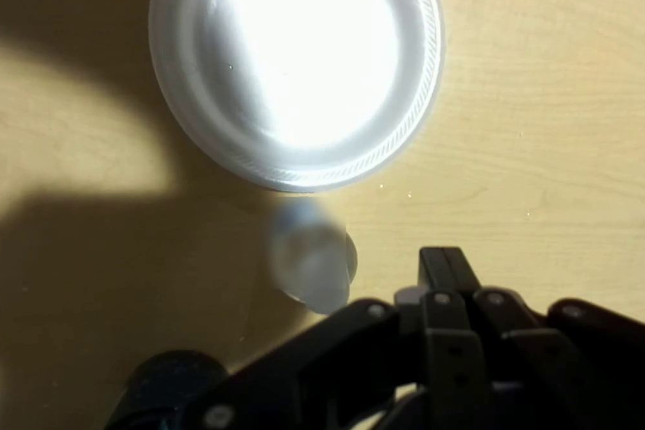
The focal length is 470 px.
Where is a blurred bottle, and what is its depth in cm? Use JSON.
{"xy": [309, 257], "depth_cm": 29.6}
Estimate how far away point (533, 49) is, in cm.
41.5
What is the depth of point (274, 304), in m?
0.41
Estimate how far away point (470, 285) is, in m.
0.14
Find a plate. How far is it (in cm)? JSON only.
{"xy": [300, 90], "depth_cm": 37.5}
